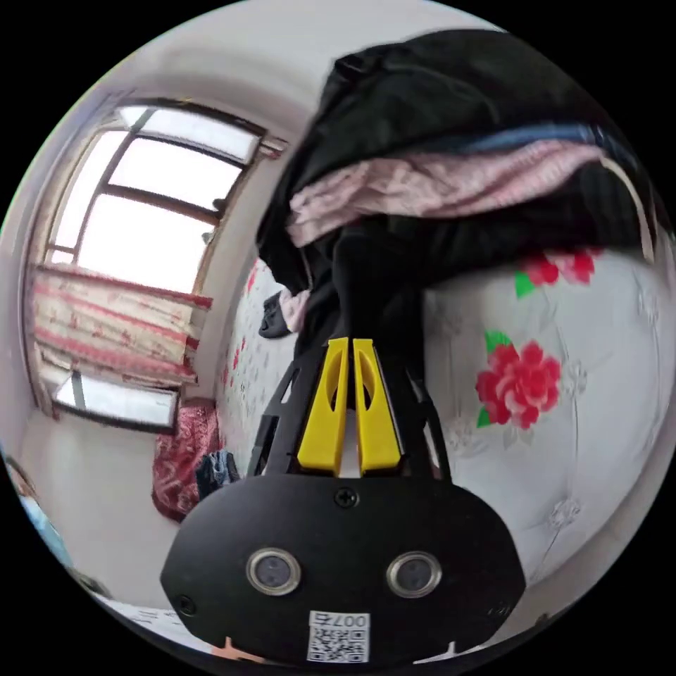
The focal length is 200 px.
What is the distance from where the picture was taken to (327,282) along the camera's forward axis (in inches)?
14.20

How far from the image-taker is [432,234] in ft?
0.629

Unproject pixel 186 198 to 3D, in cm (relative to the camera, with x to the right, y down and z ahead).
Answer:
(-142.2, -135.1, 119.4)

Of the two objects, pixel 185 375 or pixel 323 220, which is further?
pixel 185 375

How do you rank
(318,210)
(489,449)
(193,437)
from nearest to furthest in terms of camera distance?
(489,449) < (318,210) < (193,437)

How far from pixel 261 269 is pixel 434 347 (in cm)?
107.3

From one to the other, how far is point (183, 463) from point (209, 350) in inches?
40.13

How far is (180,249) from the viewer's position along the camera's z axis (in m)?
1.366

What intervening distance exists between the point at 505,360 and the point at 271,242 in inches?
17.54

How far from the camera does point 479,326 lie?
0.572 ft

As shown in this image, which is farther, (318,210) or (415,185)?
(318,210)

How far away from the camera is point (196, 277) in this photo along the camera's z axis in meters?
1.466

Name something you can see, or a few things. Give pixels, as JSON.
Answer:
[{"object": "black long sleeve", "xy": [373, 282]}]

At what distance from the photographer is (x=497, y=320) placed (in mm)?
160

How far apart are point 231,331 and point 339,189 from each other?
4.923 ft

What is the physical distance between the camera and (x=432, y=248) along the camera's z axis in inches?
7.68

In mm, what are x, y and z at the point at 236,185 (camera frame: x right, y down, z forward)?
(-968, -1488, 1344)

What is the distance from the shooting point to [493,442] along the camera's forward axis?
0.137 metres
